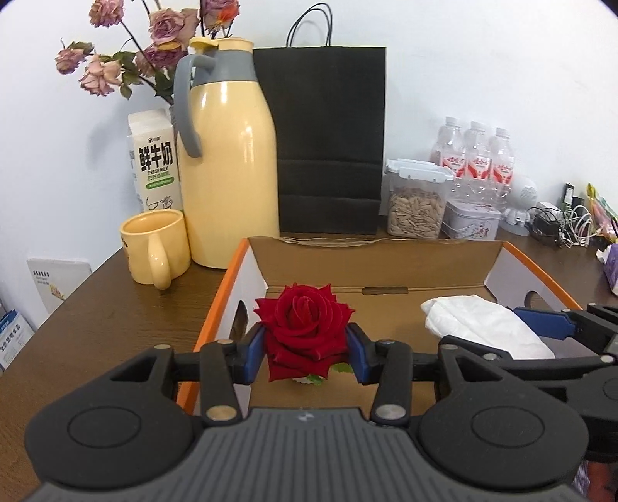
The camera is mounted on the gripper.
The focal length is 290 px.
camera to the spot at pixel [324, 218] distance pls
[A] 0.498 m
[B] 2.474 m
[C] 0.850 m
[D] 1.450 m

[A]

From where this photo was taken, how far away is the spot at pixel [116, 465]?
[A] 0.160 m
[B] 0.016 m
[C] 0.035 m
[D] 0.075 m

[C]

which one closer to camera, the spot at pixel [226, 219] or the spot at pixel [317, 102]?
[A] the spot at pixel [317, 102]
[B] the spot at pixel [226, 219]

[B]

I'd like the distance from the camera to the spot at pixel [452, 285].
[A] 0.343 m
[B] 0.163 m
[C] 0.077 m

[A]

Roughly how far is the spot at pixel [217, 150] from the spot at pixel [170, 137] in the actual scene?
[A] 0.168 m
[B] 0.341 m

[A]

